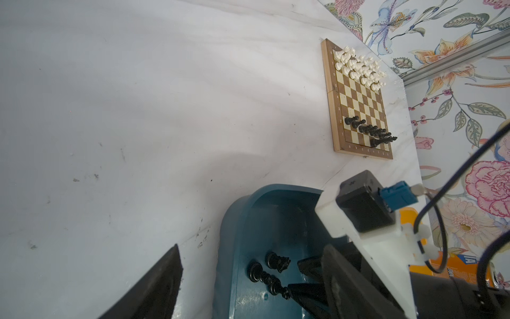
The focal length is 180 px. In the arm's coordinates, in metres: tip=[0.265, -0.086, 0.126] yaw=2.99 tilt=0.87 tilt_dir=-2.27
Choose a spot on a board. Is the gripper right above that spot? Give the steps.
Board: at (353, 100)
Where the gripper would land: (192, 231)
Offset right in the picture ≈ 0.341 m
Offset up in the picture ≈ 0.241 m
Picture right, in the arm's axes = (cos(yaw), sin(yaw)) = (cos(2.99), sin(2.99)) = (-0.989, 0.151)
Picture up, in the arm's axes = (-sin(yaw), cos(yaw)) = (-0.151, -0.989)
Move = offset right * picture right + offset up * picture up = 0.341 * (-0.989, 0.151) + 0.241 * (-0.151, -0.989) = (-0.374, -0.187) m
New position = tip + move = (0.265, -0.086) + (-0.374, -0.187) = (-0.109, -0.273) m
Distance to move = sqrt((-0.374)^2 + (-0.187)^2) = 0.418 m
Lined up (within 0.02 m)? 0.418 >= 0.02, so no
